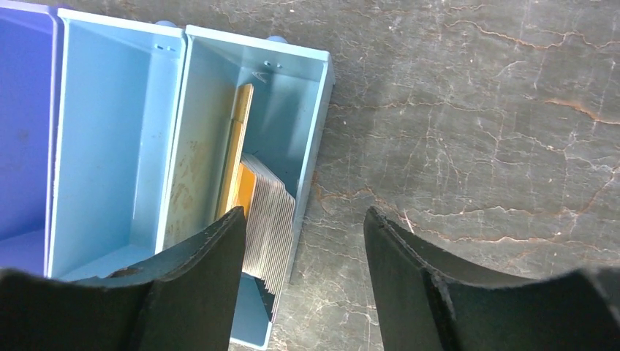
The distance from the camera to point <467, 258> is 22.5 centimeters.
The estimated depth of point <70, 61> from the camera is 17.9 centimeters.
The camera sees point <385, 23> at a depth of 21.5 centimeters.
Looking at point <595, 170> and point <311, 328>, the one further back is point <311, 328>.
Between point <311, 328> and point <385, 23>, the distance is 23.5 centimeters.
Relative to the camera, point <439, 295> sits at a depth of 6.1 centimeters.
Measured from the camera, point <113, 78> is 21.1 centimeters away.
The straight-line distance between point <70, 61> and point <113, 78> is 3.2 centimeters.
